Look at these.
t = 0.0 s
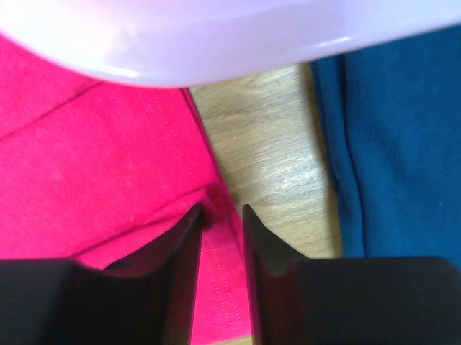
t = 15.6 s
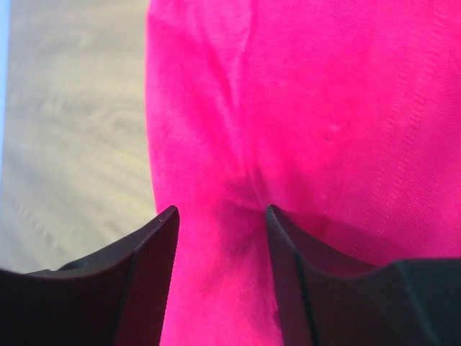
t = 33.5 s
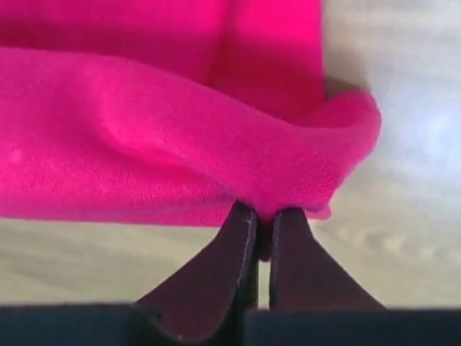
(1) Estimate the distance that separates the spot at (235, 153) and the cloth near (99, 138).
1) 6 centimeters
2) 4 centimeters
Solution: 2) 4 centimeters
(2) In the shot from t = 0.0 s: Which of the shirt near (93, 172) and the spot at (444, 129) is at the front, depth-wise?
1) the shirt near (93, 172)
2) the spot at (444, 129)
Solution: 2) the spot at (444, 129)
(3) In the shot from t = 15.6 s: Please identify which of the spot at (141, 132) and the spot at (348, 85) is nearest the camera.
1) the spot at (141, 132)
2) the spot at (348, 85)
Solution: 2) the spot at (348, 85)
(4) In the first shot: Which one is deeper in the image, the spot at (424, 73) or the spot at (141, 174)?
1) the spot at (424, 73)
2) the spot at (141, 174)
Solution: 2) the spot at (141, 174)
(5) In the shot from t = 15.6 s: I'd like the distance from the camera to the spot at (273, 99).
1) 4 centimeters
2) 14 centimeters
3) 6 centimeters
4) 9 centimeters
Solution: 2) 14 centimeters
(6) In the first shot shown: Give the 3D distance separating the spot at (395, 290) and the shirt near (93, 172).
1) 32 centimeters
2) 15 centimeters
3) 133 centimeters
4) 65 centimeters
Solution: 2) 15 centimeters
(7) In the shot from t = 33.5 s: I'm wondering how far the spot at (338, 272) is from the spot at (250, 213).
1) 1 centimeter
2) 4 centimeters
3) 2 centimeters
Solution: 2) 4 centimeters
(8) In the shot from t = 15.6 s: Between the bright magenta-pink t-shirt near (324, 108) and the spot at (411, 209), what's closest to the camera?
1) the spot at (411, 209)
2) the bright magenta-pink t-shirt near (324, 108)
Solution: 1) the spot at (411, 209)
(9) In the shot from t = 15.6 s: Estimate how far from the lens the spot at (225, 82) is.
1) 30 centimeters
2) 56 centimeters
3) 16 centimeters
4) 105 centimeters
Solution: 3) 16 centimeters
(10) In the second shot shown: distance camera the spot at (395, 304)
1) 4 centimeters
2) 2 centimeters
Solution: 1) 4 centimeters
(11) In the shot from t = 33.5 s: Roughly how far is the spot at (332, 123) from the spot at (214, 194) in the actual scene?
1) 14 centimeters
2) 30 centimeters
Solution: 1) 14 centimeters
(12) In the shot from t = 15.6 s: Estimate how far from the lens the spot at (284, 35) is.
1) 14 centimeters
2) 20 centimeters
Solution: 1) 14 centimeters
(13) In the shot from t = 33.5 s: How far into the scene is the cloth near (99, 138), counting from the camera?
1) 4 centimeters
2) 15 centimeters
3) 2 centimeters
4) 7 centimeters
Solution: 2) 15 centimeters
